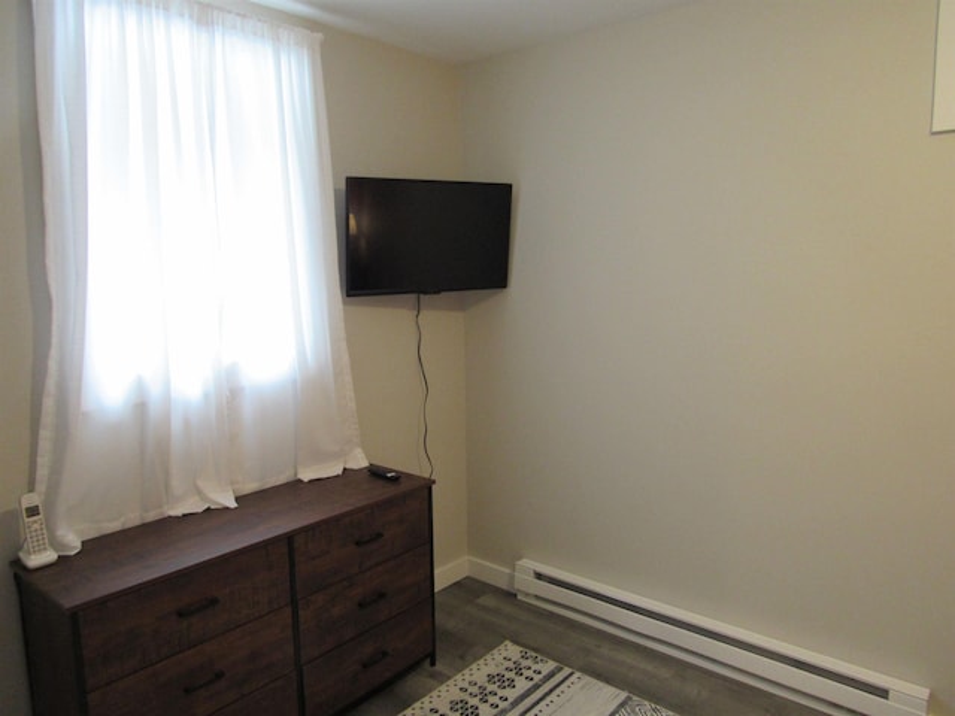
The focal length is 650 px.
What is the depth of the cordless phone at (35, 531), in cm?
185.0
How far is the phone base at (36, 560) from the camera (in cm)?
185.0
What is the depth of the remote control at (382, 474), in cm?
260.5
